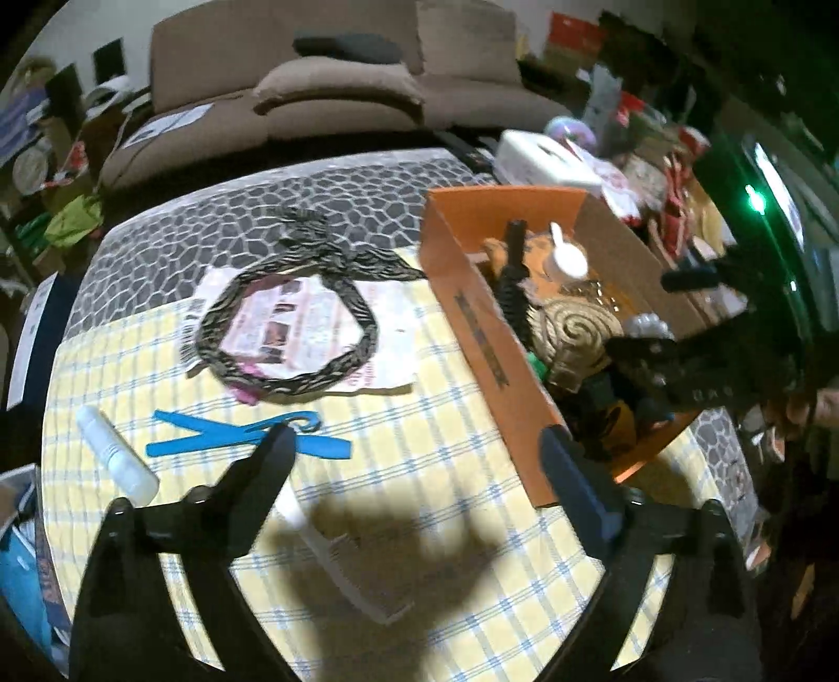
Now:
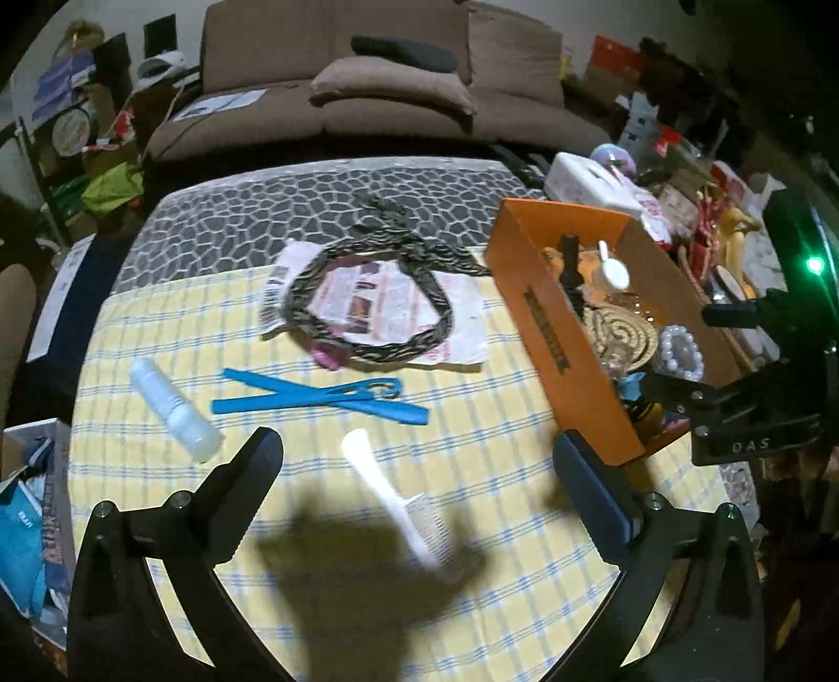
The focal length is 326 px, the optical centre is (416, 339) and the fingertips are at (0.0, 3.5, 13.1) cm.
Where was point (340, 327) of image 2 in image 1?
[252, 360]
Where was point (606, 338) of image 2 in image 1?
[558, 340]
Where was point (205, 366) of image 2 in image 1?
[141, 409]
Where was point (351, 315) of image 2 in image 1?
[266, 344]
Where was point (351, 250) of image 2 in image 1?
[265, 272]
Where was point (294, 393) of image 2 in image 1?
[217, 433]
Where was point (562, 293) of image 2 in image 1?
[491, 297]
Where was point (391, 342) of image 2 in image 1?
[303, 372]
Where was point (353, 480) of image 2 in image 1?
[276, 521]
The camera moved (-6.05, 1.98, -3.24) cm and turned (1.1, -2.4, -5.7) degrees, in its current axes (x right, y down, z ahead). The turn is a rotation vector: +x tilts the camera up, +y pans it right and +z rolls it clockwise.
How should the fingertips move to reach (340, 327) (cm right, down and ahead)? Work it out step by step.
In image 1: (252, 360)
Lens distortion: too large to triangulate
Estimated depth ≈ 28.2 cm
Right of the camera ≈ -6.8 cm
Down from the camera ≈ -1.1 cm
Offset = (right, down, depth) - fingertips = (-6.8, -1.1, 28.2) - (0.0, 3.5, 13.1) = (-6.8, -4.6, 15.1) cm
Between the fingers? no
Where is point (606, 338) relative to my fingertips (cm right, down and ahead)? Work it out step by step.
In image 1: (558, 340)
Lens distortion: too large to triangulate
Estimated depth ≈ 30.3 cm
Right of the camera ≈ 20.1 cm
Down from the camera ≈ -0.1 cm
Offset = (right, down, depth) - fingertips = (20.1, -0.1, 30.3) - (0.0, 3.5, 13.1) = (20.1, -3.6, 17.2) cm
Between the fingers? no
